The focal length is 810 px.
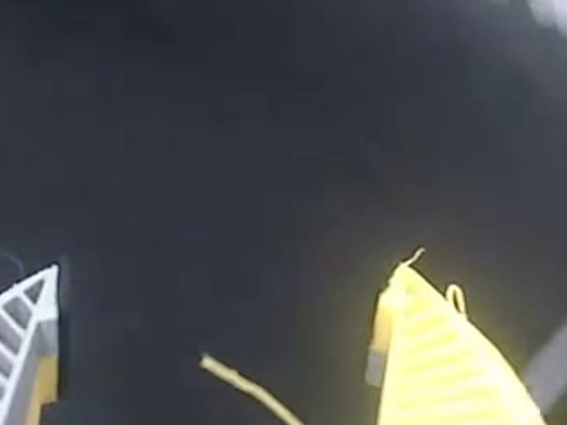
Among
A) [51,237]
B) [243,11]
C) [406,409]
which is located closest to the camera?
[406,409]

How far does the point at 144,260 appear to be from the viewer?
0.780ft

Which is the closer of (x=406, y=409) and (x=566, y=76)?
(x=406, y=409)

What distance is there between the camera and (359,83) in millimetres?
326

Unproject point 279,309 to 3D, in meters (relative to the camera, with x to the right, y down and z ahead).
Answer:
(-0.002, 0.029, 0.249)

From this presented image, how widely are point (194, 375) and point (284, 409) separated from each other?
0.088 ft

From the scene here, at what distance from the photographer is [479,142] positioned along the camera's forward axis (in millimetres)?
335

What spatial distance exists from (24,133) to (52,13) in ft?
0.185

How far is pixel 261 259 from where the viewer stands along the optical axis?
0.841 feet

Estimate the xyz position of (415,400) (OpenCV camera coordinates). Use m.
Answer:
(0.016, 0.023, 0.105)

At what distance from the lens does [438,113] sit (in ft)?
1.100

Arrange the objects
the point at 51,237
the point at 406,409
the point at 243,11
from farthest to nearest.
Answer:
the point at 243,11 → the point at 51,237 → the point at 406,409

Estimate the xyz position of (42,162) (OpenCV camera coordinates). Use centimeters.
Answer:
(-7.3, -1.5, 24.0)

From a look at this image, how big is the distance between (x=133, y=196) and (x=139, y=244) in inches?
0.69

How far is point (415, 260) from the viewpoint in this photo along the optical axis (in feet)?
0.930

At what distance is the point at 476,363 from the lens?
0.112 metres

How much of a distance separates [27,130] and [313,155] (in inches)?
3.99

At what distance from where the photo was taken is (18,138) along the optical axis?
0.792 feet

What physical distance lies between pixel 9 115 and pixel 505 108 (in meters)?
0.208

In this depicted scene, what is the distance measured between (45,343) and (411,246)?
0.625 ft

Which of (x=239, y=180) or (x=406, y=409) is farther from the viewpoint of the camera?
(x=239, y=180)

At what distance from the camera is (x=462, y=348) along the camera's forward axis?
0.115m

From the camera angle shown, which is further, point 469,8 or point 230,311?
point 469,8
